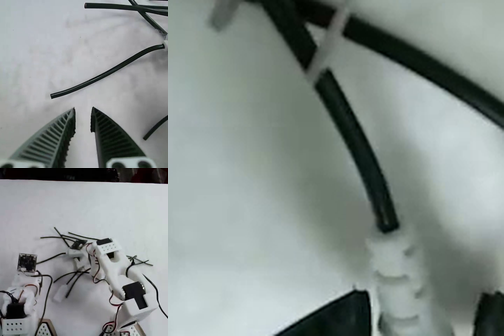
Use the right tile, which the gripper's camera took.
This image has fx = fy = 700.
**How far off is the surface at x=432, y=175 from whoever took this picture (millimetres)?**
115 millimetres

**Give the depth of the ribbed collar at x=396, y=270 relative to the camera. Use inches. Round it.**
4 inches

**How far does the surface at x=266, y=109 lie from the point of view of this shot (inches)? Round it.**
5 inches

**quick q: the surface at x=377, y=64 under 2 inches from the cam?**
Nope

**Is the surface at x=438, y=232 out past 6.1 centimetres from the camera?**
Yep

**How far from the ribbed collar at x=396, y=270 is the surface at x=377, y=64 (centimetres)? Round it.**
3 centimetres

